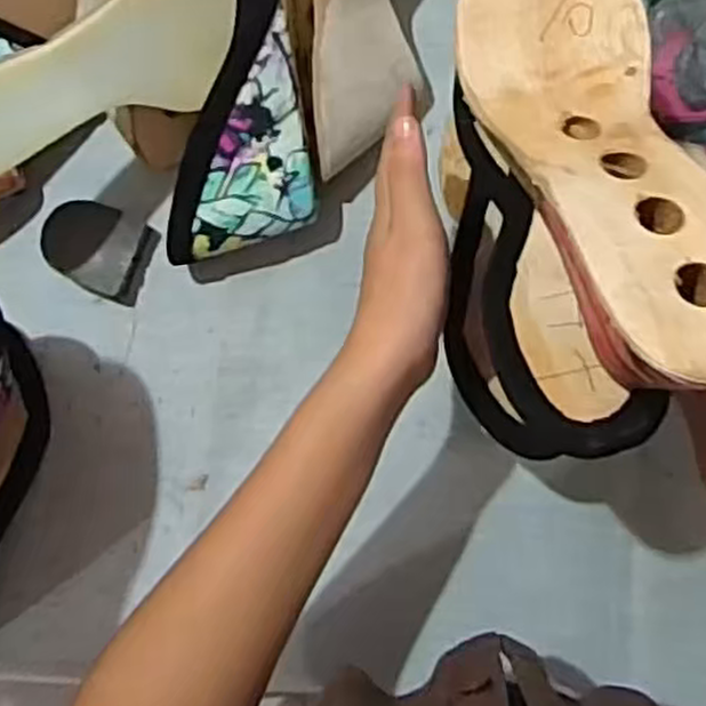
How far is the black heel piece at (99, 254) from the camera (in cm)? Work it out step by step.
Endpoints: (42, 226), (148, 267)
Actual size ~ 7.3 cm
Apparent size = sqrt((148 - 42)**2 + (267 - 226)**2) = 114 px
Focal length ~ 880 px
Depth = focal length * actual size / apparent size = 880 * 7.3 / 114 = 56.4 cm
